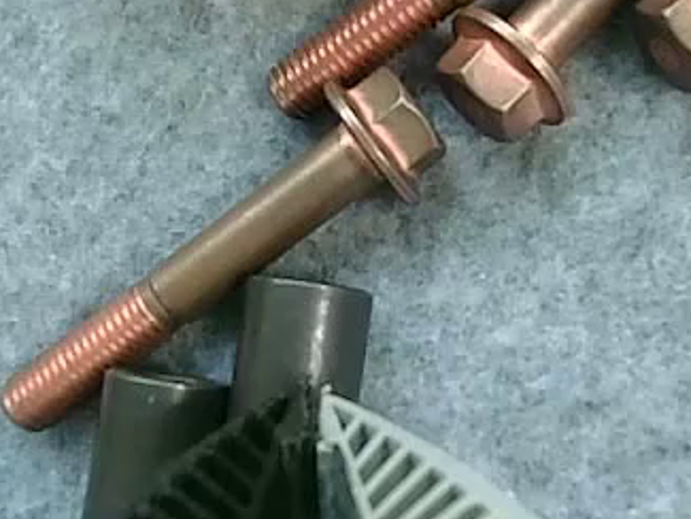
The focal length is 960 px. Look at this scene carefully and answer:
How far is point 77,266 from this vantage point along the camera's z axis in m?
0.145

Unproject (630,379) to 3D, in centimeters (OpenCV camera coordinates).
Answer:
(3.9, 1.6, 13.0)

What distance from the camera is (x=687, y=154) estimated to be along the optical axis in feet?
0.433

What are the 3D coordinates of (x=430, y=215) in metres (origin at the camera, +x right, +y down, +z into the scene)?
(0.012, -0.006, 0.137)

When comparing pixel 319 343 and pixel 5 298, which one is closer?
pixel 319 343

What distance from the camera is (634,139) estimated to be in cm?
13.3

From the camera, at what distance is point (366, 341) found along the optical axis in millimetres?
130

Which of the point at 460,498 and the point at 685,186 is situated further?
the point at 685,186

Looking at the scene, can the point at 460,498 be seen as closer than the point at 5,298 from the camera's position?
Yes

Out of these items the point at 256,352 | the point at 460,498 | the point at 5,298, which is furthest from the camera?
the point at 5,298

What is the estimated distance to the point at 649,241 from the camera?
131 mm

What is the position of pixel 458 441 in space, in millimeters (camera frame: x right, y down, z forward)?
(16, 25, 133)

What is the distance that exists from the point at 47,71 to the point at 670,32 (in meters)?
0.092

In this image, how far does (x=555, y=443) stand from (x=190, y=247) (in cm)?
5.7

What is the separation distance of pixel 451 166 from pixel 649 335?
3.6 centimetres

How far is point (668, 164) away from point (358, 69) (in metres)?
0.045

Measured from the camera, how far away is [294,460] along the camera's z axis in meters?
0.121

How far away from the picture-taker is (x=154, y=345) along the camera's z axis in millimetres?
136

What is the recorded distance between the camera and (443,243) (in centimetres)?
13.6

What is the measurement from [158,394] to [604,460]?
6.0 cm

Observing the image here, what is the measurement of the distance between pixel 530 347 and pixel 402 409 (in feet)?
0.065

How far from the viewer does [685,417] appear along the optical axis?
0.420ft

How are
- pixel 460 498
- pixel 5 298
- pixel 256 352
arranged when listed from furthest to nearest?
pixel 5 298 > pixel 256 352 > pixel 460 498
